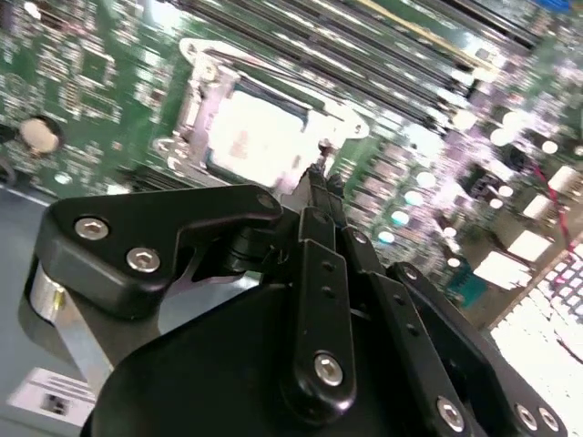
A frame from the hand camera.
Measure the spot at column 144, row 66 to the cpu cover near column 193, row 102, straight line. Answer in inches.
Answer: 1.2 inches
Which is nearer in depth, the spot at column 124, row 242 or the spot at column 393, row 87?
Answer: The spot at column 124, row 242
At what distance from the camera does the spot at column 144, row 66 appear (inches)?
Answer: 7.3 inches
